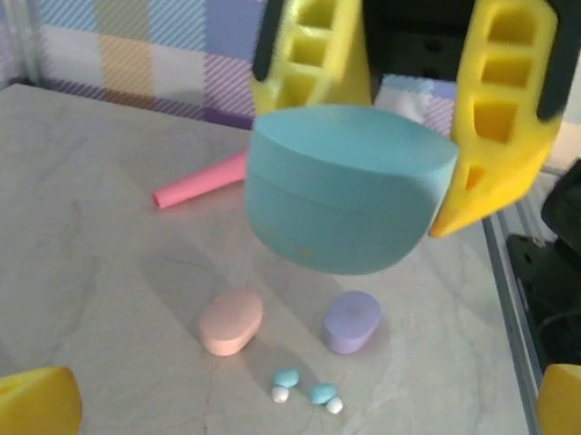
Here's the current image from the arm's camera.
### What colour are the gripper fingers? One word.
Yellow

### Let me know the depth of the pink case at 230,323. Measure in inches. Roughly is fine. Say it as you would aloud.
fourteen inches

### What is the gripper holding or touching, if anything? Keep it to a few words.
a light blue bowl-shaped object

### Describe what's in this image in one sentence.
A gripper is over a pale marbled surface with a light blue bowl-shaped object, a pink stick-like object, a pink and a purple oval piece, and some tiny blue and white pieces, with plaid fabric behind.

### Depth check: which is nearer the camera, the spot at 483,385 or the spot at 344,168?
the spot at 344,168

### I want to know how far the pink case at 230,323 is from the purple case at 350,323. Measure in inches. Roughly is fine. Say it as you would aloud.
four inches

### Is the purple case at 350,323 less than 10 inches away from where the picture was taken? Return a boolean.
false

